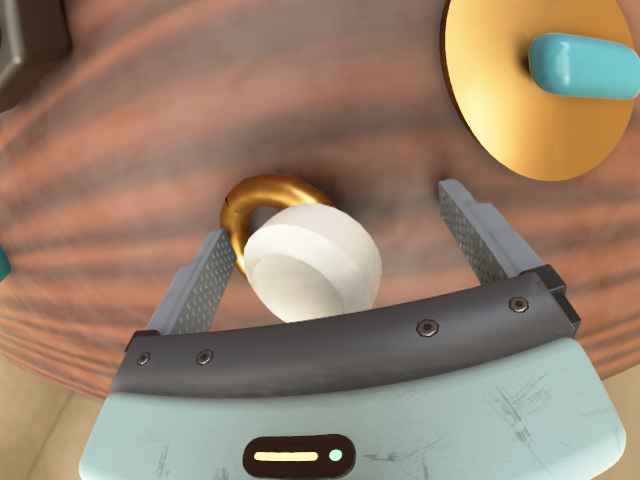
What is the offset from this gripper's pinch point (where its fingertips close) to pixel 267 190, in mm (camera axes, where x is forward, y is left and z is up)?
(-21, 29, 12)

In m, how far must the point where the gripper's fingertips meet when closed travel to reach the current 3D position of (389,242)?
0.04

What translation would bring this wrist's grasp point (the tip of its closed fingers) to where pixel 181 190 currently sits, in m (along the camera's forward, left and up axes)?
(0.012, 0.087, 0.020)

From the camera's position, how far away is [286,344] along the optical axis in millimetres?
63

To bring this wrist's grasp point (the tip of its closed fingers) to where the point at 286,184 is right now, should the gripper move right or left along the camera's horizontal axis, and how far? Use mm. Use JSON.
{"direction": "left", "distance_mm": 20}

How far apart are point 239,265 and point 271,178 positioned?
0.06m

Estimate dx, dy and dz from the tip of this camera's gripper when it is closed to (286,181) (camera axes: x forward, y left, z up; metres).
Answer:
(-0.022, 0.020, 0.016)

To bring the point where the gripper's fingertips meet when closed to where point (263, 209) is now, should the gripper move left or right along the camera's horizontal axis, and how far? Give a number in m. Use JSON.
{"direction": "left", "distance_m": 0.037}

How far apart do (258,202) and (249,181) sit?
0.036ft

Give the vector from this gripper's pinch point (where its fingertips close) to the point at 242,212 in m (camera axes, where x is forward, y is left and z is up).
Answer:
(-0.006, 0.044, 0.004)

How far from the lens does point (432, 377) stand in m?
0.05

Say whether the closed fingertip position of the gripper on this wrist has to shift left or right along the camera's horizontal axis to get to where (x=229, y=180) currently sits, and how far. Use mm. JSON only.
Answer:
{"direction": "left", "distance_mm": 55}

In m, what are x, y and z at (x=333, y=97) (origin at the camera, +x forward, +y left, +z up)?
(0.131, -0.006, 0.066)

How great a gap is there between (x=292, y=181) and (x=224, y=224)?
4.9cm

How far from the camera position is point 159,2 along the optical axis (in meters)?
0.11

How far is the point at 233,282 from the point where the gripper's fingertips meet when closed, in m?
0.09

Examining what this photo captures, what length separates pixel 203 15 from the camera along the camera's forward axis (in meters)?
0.11

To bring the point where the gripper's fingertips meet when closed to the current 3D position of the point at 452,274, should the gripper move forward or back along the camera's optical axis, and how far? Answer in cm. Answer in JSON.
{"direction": "forward", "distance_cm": 2.5}

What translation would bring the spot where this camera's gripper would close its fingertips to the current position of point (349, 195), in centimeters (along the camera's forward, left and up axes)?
(0.4, -1.0, 1.4)

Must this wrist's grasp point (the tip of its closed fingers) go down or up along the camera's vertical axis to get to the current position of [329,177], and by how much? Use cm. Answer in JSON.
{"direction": "up", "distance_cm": 2.2}
